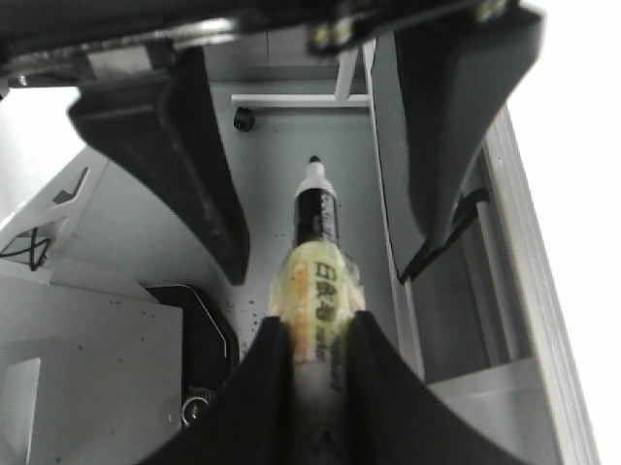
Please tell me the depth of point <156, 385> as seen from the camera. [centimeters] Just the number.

74.9

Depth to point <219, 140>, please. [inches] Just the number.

5.6

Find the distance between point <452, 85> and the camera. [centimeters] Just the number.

10.7

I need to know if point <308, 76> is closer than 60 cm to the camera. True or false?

false

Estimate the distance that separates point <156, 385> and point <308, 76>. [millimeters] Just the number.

930

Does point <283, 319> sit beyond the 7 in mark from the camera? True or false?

false

